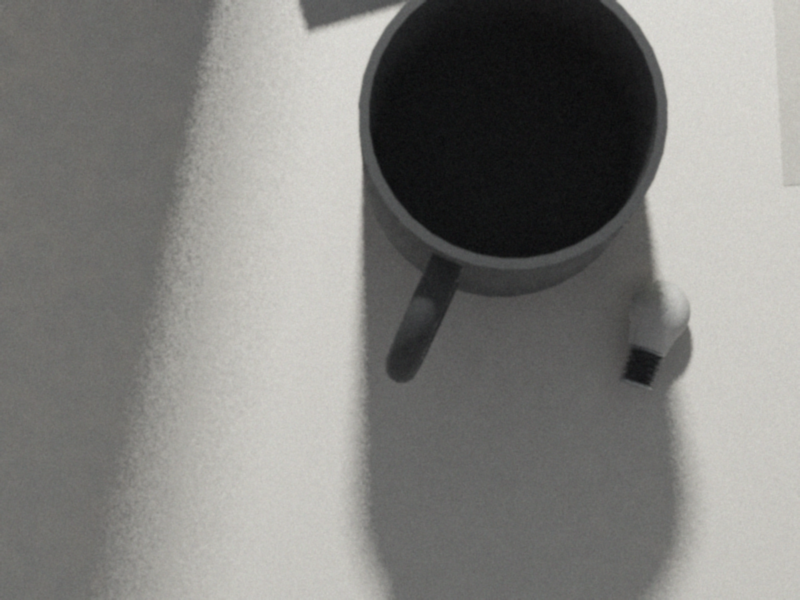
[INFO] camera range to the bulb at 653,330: 0.980 meters.
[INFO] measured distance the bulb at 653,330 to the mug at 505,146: 0.076 meters.
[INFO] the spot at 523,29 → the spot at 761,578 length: 0.188 meters.
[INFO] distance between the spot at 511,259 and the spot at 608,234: 0.028 meters.
